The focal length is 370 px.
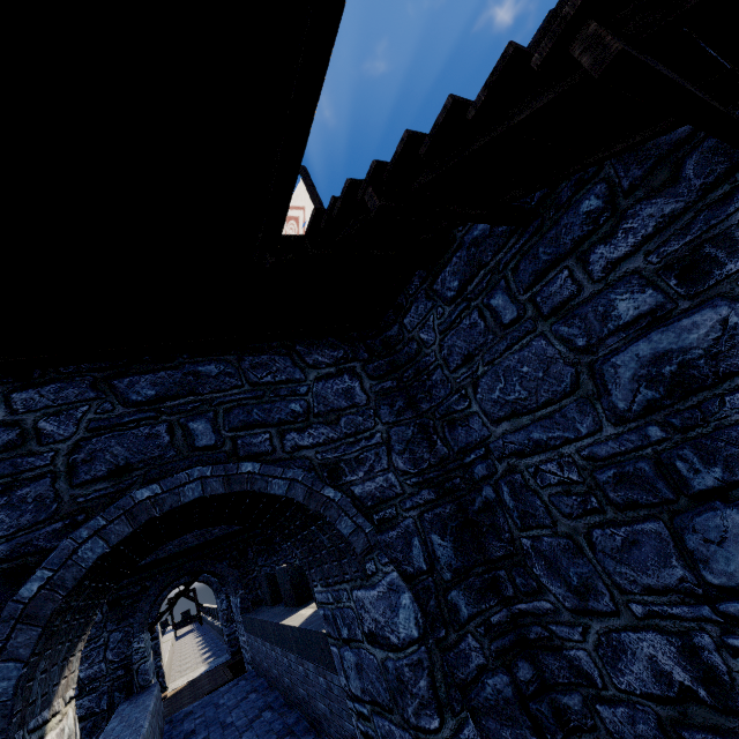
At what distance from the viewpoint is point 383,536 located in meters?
4.23

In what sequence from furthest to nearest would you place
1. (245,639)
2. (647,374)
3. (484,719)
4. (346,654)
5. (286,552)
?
(286,552), (245,639), (346,654), (484,719), (647,374)

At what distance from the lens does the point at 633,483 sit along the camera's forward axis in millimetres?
3057

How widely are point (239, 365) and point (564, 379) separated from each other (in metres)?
3.59

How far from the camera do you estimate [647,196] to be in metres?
2.68

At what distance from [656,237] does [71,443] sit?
522 cm

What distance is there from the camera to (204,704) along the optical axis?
1088cm

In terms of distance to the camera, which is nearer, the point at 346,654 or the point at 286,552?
the point at 346,654

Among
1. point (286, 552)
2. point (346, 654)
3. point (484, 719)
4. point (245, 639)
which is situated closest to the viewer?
point (484, 719)

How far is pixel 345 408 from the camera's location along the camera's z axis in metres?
4.87

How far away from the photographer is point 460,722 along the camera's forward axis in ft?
11.2

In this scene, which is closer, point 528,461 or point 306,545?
point 528,461

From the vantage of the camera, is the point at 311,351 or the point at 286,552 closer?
the point at 311,351

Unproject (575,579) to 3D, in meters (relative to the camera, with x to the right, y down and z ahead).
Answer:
(2.03, 2.06, 3.63)

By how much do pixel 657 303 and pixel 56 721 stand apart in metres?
6.21

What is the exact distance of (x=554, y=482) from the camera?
3660 millimetres

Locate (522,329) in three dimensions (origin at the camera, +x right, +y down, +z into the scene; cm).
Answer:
(153, -40, 370)

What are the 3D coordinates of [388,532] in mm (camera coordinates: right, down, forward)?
(220, 1890, 4273)

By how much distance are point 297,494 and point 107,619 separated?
12434 millimetres

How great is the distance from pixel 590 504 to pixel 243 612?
1353cm

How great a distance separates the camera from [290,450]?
169 inches

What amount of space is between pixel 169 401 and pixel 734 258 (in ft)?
16.1

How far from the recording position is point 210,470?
12.3 ft
